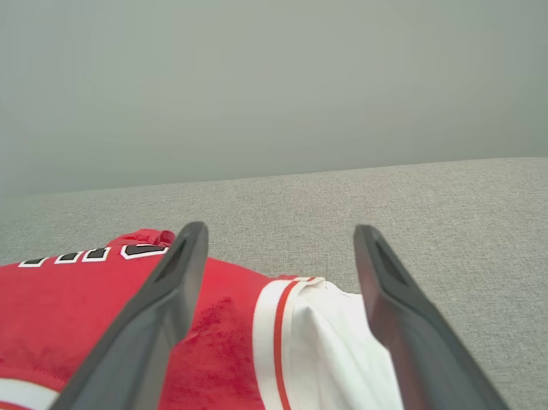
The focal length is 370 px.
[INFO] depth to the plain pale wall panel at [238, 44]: 53.1 centimetres
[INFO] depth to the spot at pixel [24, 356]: 17.6 centimetres
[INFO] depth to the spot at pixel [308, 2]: 48.7 centimetres
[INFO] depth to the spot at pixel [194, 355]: 18.0 centimetres
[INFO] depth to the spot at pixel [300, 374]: 18.9 centimetres
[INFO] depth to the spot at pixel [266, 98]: 57.2 centimetres
